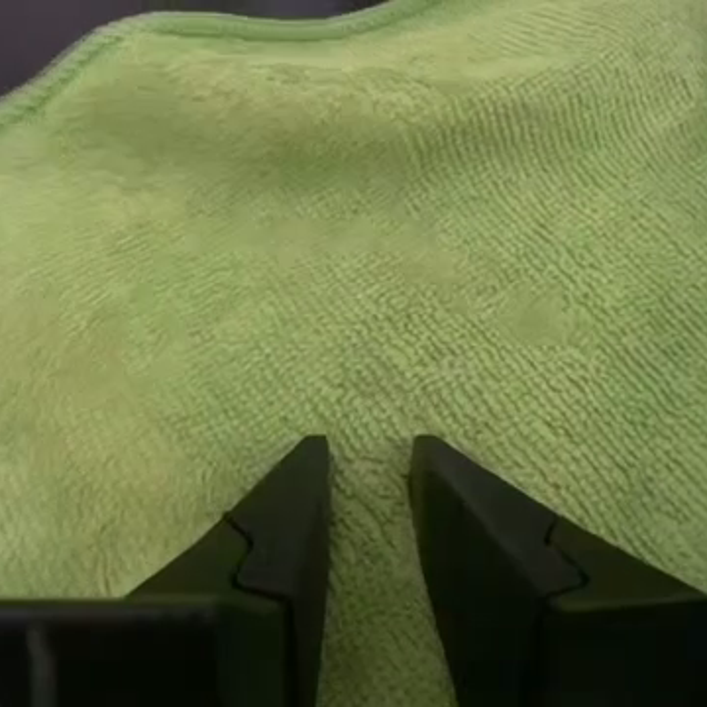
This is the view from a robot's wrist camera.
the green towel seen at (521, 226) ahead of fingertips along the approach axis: 44 millimetres
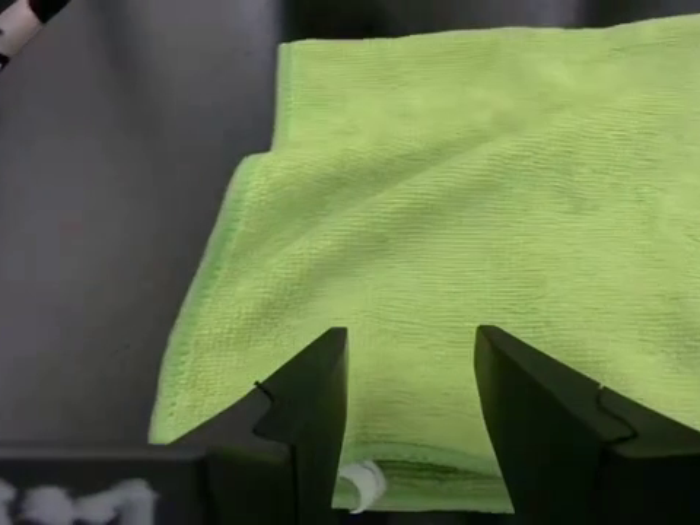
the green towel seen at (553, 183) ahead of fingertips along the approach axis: 66 millimetres
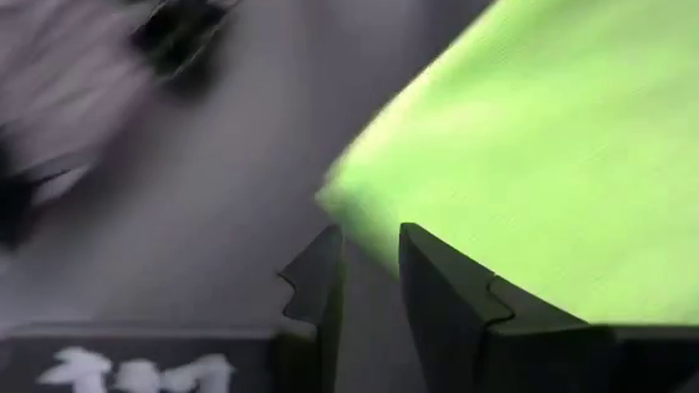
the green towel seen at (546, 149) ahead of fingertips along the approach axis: 70 millimetres
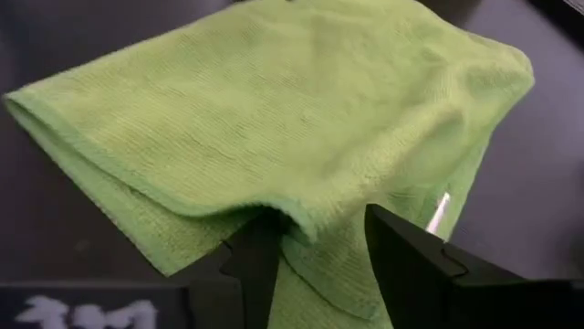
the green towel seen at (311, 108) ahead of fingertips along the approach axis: 71 millimetres
